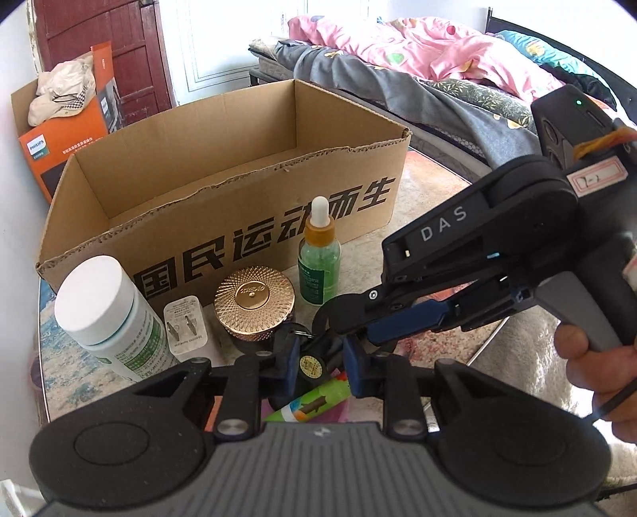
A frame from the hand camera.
Q1. Looking at this photo, what's the depth of the surface at (220, 128)?
(1) 335 millimetres
(2) 652 millimetres
(3) 2468 millimetres
(4) 1269 millimetres
A1. 1

Q2. Looking at this photo, what's the depth of the surface at (350, 353)?
(1) 16 millimetres
(2) 31 millimetres
(3) 114 millimetres
(4) 60 millimetres
A2. 3

Q3. Looking at this photo, what's the depth of the surface at (242, 107)?
(1) 331 millimetres
(2) 195 millimetres
(3) 563 millimetres
A3. 1

Q4. Looking at this photo, what's the depth of the surface at (389, 391)?
(1) 77 millimetres
(2) 41 millimetres
A4. 1

